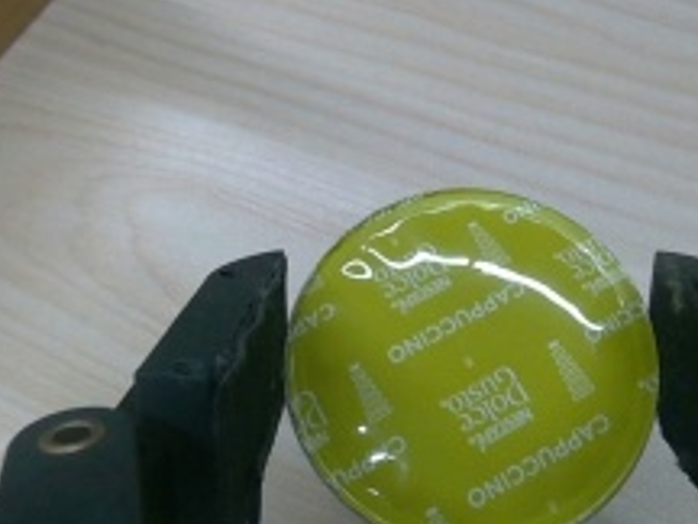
> How far is point (589, 156) from where the picture was taken, in m? Leave out the unit.
0.177
> Can you tell how far point (602, 163) is from the camera, in m? Leave out the unit.
0.176
> Quick check: how far is point (622, 302) from the cappuccino capsule at (473, 367), in m? Leave out the unit.
0.021
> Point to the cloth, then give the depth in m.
No cloth in this image
